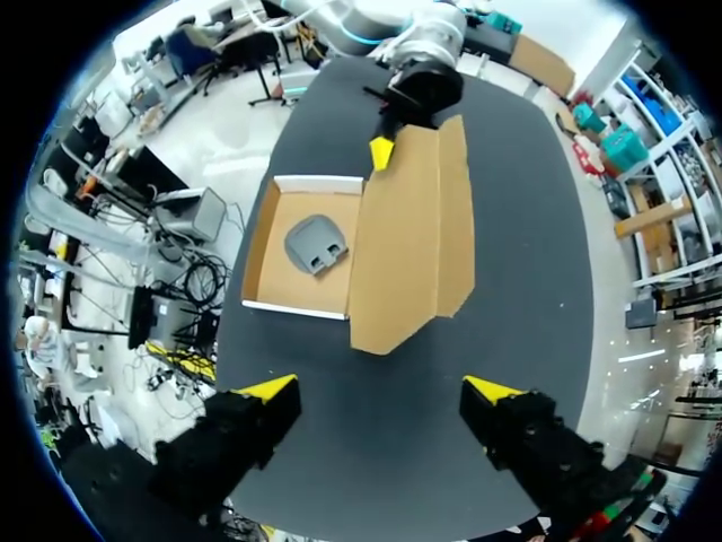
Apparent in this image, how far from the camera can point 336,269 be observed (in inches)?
13.02

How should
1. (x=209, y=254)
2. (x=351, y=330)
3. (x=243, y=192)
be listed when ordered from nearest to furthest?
(x=351, y=330) → (x=209, y=254) → (x=243, y=192)

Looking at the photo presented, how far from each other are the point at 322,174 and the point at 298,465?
18.86 inches

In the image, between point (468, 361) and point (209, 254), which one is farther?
point (209, 254)

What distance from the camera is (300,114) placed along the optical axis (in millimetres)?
387

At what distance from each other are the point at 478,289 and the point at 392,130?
0.854 feet

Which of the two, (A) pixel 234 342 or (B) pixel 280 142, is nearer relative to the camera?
(A) pixel 234 342

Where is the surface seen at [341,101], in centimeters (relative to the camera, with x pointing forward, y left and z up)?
(39.7, 8.0, 41.9)

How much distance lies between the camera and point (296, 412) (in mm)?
103

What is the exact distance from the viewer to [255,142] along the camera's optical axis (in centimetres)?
124.5

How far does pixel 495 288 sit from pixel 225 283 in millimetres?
1097

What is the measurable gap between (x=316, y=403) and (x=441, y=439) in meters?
0.20

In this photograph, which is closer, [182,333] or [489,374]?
[489,374]

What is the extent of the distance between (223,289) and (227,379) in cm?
83.3

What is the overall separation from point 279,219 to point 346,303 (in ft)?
0.57

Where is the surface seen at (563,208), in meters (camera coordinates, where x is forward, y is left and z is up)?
(0.382, -0.414, 0.181)

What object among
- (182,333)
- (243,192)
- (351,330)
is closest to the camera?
(351,330)

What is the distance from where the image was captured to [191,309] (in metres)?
0.88

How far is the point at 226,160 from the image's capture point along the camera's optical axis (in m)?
1.21

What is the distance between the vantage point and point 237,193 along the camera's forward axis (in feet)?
3.81

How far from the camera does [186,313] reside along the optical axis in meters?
0.83

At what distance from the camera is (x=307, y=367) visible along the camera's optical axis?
30.8 cm

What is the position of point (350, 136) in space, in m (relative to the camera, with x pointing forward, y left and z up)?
(0.378, 0.051, 0.292)
